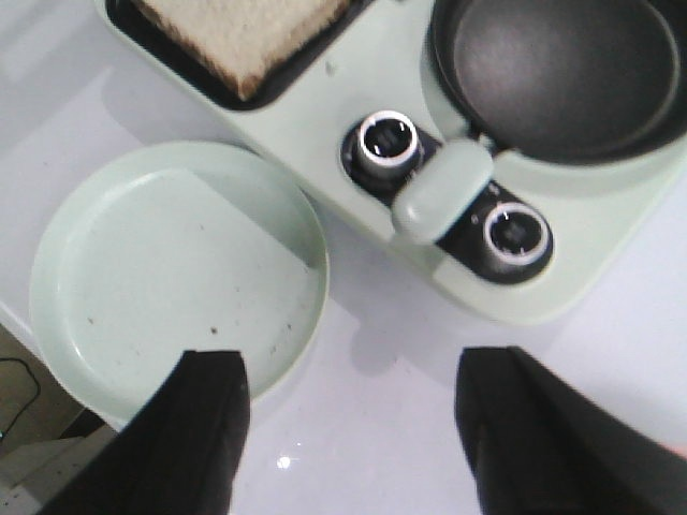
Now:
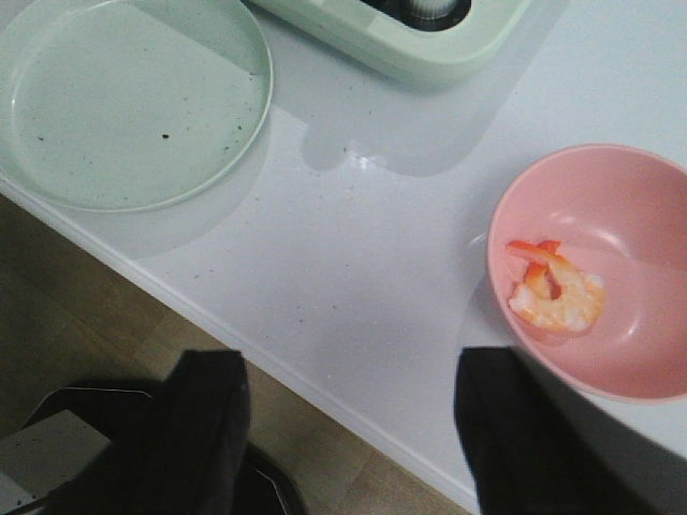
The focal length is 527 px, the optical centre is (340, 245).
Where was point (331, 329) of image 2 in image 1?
out of view
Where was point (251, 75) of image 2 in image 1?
[307, 267]
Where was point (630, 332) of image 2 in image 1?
out of view
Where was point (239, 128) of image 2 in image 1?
[289, 326]
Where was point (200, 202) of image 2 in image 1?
hidden
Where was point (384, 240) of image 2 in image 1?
[426, 472]
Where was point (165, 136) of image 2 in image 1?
[214, 330]
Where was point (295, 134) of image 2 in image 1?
[345, 337]
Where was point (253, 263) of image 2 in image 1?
[290, 483]
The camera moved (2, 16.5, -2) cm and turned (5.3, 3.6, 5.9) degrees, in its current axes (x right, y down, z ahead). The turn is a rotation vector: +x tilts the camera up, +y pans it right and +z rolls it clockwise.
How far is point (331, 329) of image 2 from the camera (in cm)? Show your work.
Same point in image 1: out of view, so can't triangulate
Depth by eye ≈ 31.2 cm
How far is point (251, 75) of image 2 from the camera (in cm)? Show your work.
Same point in image 1: (307, 267)
Lens distortion: small
Corrected for the turn = (307, 267) rotated by (-5.3, -3.6, -5.9) degrees = (278, 321)
Disparity in y = 321 - 75 = 246 px
Pixels from centre = 321 - 245 = 76 px
Depth = (focal length * move down - pixels from centre * move ahead) / disparity = (527 * 16.5 - 76 * (-2)) / 246 = (8695.5 - (-152)) / 246 = 8847.5 / 246 = 36.0 cm
